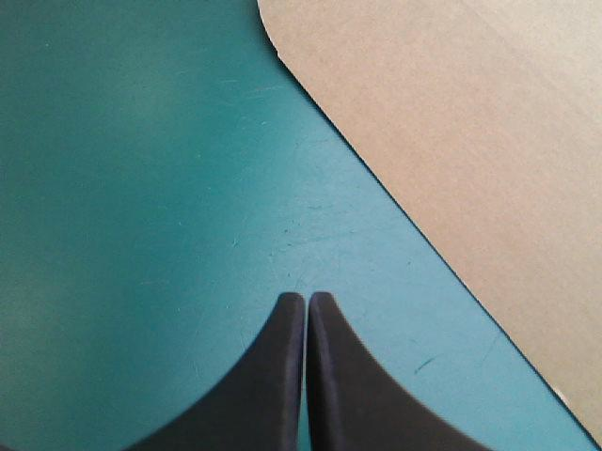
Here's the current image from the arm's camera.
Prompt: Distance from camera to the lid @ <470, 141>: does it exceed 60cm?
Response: No.

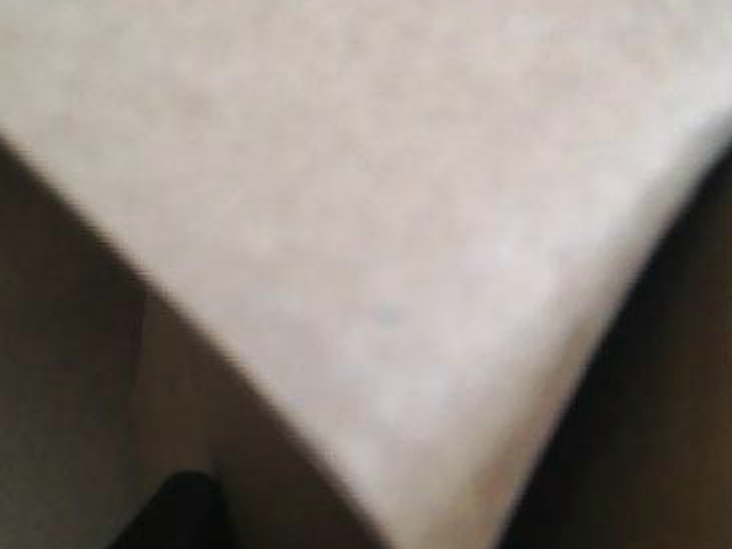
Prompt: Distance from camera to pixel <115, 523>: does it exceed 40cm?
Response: No.

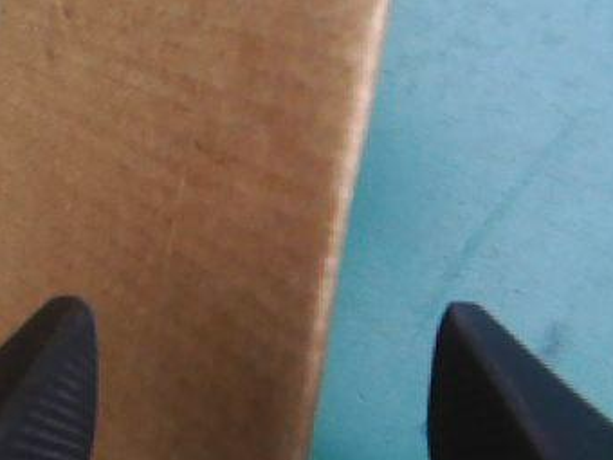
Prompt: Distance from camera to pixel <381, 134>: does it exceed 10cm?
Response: Yes.

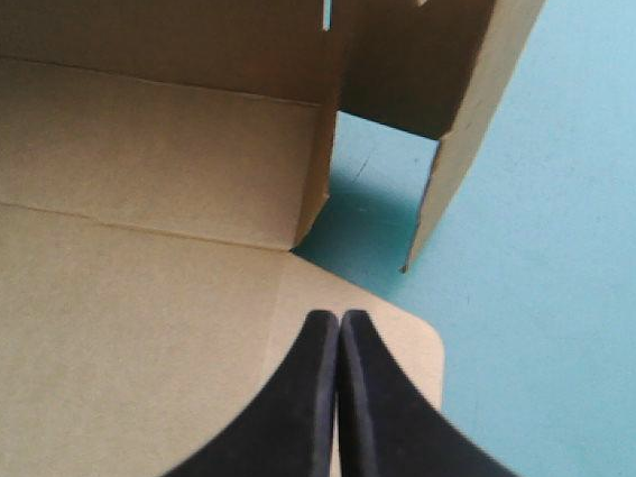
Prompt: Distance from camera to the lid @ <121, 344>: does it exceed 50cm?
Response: No.

